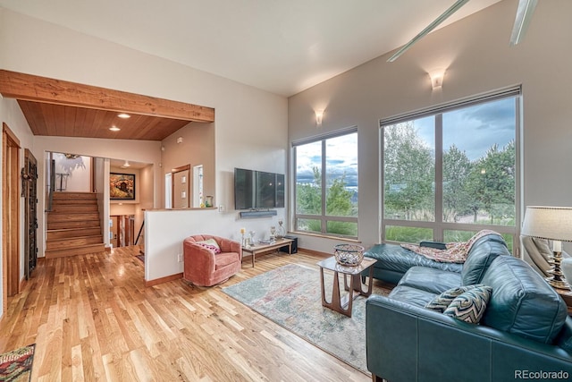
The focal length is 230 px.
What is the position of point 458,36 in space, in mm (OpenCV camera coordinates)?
(2588, -2314, 3453)

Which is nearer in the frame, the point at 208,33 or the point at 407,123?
the point at 208,33

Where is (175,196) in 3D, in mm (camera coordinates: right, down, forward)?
(-2879, 140, 6020)

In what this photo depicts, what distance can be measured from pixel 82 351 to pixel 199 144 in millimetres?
3717

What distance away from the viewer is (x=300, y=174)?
19.0 ft

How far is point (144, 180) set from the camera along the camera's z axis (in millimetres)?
7809

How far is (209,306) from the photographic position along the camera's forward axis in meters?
2.88

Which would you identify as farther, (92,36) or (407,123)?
(407,123)

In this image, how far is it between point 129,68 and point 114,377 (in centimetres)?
386

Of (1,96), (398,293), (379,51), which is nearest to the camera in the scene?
(398,293)

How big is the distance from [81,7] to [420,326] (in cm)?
459

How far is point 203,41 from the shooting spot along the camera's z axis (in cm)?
352

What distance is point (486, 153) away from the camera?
3.39 meters

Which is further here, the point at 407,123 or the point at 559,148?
the point at 407,123

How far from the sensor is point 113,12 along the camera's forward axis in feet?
9.31

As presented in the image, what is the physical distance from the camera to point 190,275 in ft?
11.7

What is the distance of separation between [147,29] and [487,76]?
477 cm

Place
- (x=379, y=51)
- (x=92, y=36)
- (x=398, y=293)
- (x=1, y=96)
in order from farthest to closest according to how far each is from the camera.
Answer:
(x=379, y=51) → (x=92, y=36) → (x=1, y=96) → (x=398, y=293)

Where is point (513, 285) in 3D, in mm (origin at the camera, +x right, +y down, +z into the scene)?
(1291, 538, 1310)

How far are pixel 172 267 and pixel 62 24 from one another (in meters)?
3.65

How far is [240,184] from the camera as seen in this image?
4.68 meters

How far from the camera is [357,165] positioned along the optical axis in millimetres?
4633

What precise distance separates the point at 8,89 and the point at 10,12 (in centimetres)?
90
